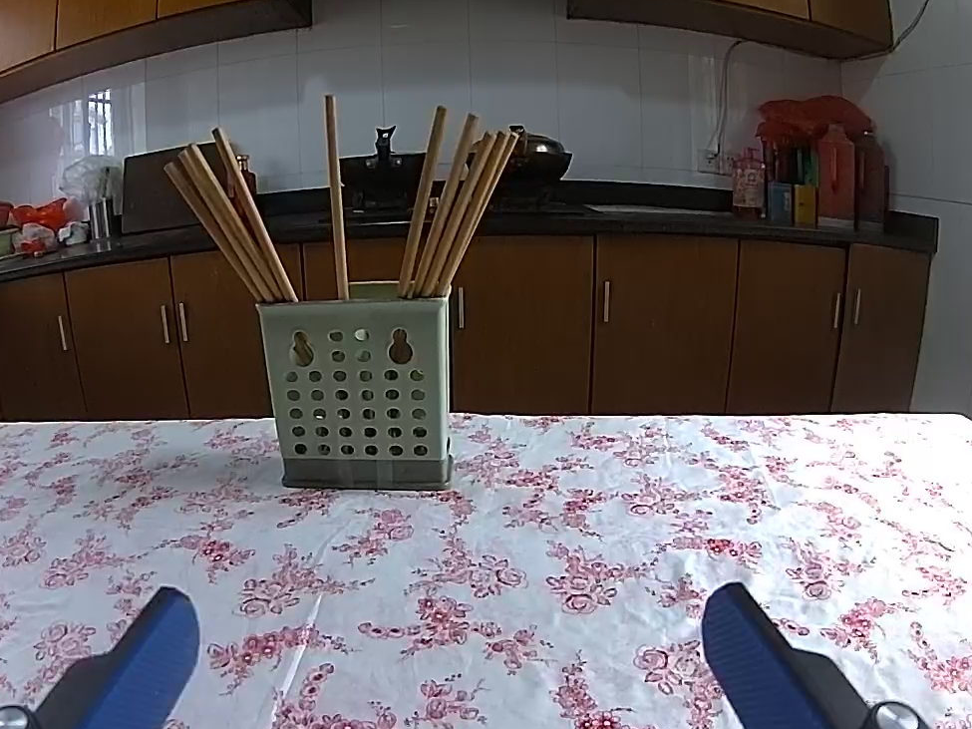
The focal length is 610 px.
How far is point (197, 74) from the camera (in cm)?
181.2
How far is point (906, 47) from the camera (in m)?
1.33
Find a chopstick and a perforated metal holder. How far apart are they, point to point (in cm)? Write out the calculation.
Chopstick: pixel (407, 266), depth ≈ 38.2 cm
Perforated metal holder: pixel (357, 374), depth ≈ 42.1 cm
Offset in the image plane ≈ 7.5 cm
Depth offset = 42.1 - 38.2 = 3.9 cm
Total distance = sqrt(offset in the image plane^2 + depth offset^2) = sqrt(7.5^2 + 3.9^2) = 8.5 cm
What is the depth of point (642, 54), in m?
1.79
